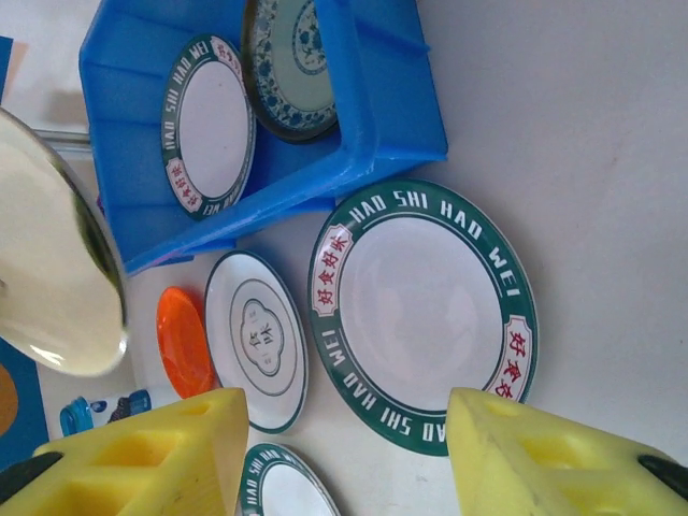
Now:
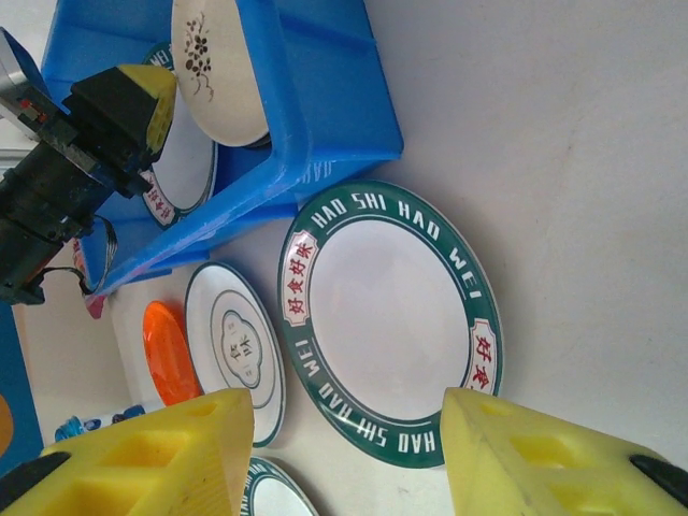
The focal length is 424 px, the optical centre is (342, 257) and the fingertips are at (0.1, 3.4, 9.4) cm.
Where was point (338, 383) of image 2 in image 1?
[363, 373]
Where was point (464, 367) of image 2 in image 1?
[495, 360]
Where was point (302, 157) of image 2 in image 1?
[369, 152]
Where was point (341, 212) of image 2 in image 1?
[380, 208]
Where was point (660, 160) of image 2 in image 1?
out of view
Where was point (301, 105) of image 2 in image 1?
[371, 105]
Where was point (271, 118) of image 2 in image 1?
[343, 115]
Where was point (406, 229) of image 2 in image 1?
[447, 228]
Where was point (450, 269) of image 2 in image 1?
[489, 267]
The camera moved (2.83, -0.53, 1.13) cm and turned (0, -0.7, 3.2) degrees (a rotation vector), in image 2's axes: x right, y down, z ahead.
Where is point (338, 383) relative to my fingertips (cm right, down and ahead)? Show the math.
Same point in image 1: (363, 373)
Lens distortion: small
Without the rotation = (363, 373) rotated by (0, 0.7, -3.2) degrees = (375, 372)
Shift in x = 375 − 338 = 37 px
Pixels from centre = 375 − 342 = 33 px
Depth = (focal length × move right − pixels from centre × move ahead) ÷ shift = (424 × 2.83 − 33 × 1.13) ÷ 37 = (1199.92 − 37.29) ÷ 37 = 1162.63 ÷ 37 = 31.4 cm
Right of the camera = (x − centre x) × depth ÷ focal length = (338 − 342) × 31.4 ÷ 424 = -0.3 cm
Down from the camera = (y − centre y) × depth ÷ focal length = (383 − 257) × 31.4 ÷ 424 = 9.3 cm
Offset = (right, down, depth) − fingertips = (-0.3, 9.3, 31.4) − (0.1, 3.4, 9.4) = (-0.4, 5.9, 22.0) cm
Between the fingers? no
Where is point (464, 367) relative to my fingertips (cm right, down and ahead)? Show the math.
Same point in image 1: (495, 360)
Lens distortion: small
Without the rotation = (495, 360) rotated by (0, 0.7, -3.2) degrees = (506, 352)
Shift in x = 506 − 464 = 42 px
Pixels from centre = 506 − 342 = 164 px
Depth = (focal length × move right − pixels from centre × move ahead) ÷ shift = (424 × 2.83 − 164 × 1.13) ÷ 42 = (1199.92 − 185.32) ÷ 42 = 1014.6 ÷ 42 = 24.2 cm
Right of the camera = (x − centre x) × depth ÷ focal length = (464 − 342) × 24.2 ÷ 424 = 7.0 cm
Down from the camera = (y − centre y) × depth ÷ focal length = (367 − 257) × 24.2 ÷ 424 = 6.3 cm
Offset = (right, down, depth) − fingertips = (7.0, 6.3, 24.2) − (0.1, 3.4, 9.4) = (6.9, 2.9, 14.8) cm
Between the fingers? no
